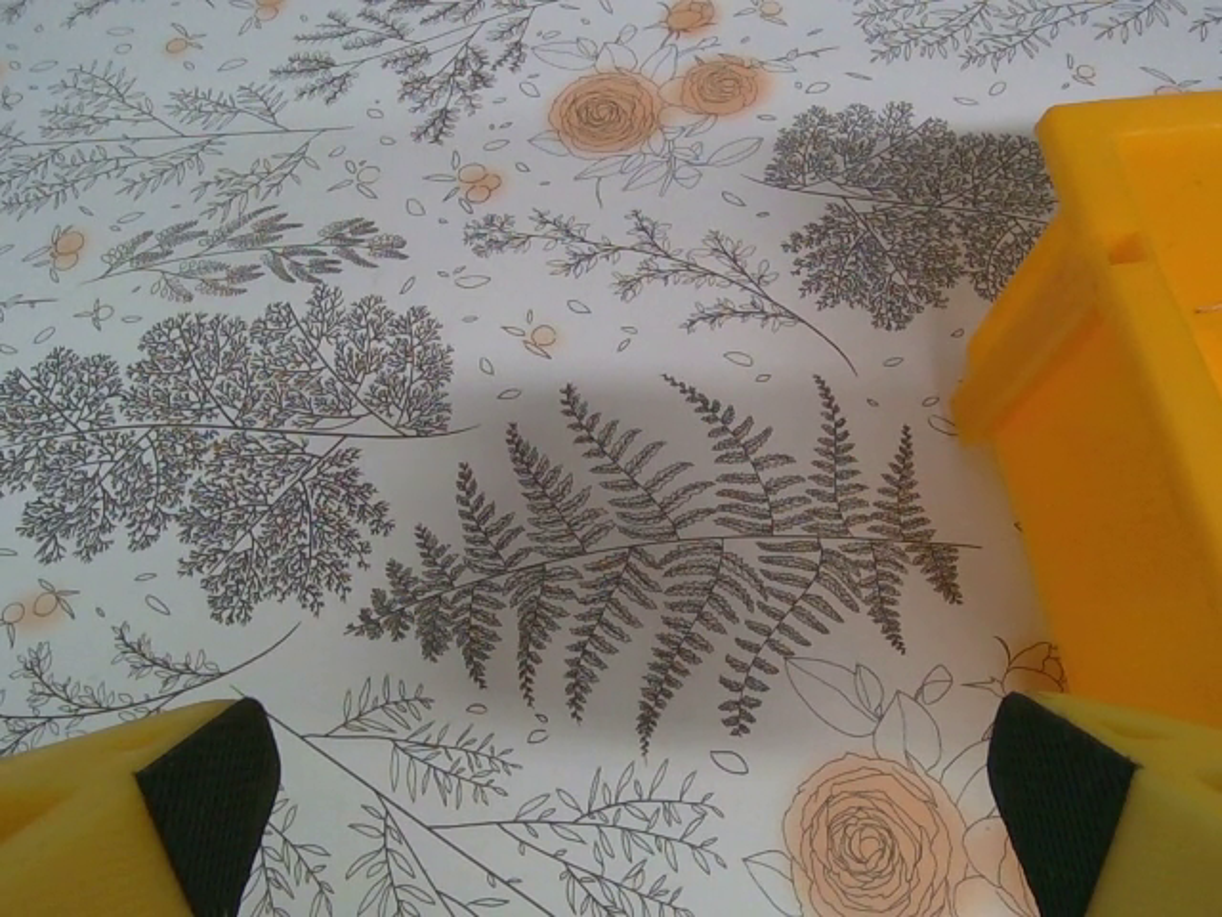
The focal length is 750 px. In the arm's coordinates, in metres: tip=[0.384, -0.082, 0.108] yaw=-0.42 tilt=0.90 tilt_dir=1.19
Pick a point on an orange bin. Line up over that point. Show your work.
Orange bin: at (1127, 383)
Spot straight below the gripper: (651, 770)
Offset right in the picture ≈ 0.095 m
Offset up in the picture ≈ 0.064 m
Picture right, in the arm's axes = (cos(yaw), sin(yaw)) = (cos(-0.42), sin(-0.42)) = (0.913, -0.408)
Picture up, in the arm's axes = (-sin(yaw), cos(yaw)) = (0.408, 0.913)
Move = offset right × picture right + offset up × picture up = 0.095 × (0.913, -0.408) + 0.064 × (0.408, 0.913) = (0.113, 0.020) m
Goal = tip + move = (0.384, -0.082) + (0.113, 0.020) = (0.497, -0.062) m
Length of the move = √(0.113² + 0.020²) = 0.115 m
Lined up before the move (within 0.02 m)? 0.115 ≥ 0.02, so no
